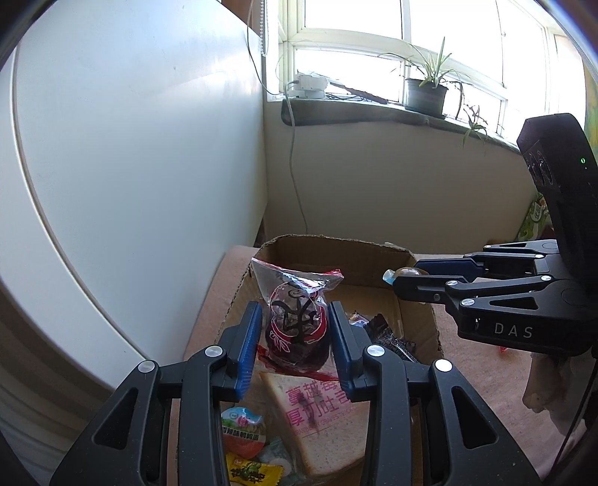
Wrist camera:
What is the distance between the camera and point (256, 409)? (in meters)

0.16

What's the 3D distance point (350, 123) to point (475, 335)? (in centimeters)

62

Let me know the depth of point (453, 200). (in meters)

0.66

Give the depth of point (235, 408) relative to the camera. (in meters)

0.14

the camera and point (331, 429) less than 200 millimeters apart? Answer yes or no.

yes

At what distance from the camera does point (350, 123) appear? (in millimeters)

557

